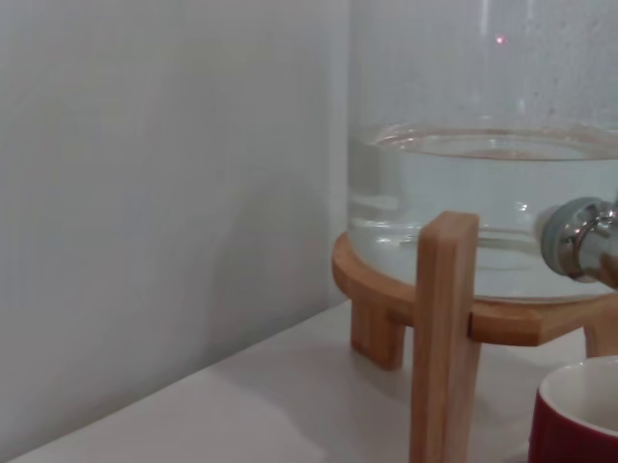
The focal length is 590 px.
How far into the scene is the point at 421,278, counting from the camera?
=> 0.211 meters
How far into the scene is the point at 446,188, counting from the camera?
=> 0.239 meters
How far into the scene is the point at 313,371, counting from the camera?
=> 0.378 meters
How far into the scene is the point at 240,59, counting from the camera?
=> 0.359 meters
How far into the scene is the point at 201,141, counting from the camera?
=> 0.352 meters
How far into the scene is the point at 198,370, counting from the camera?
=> 0.391 meters
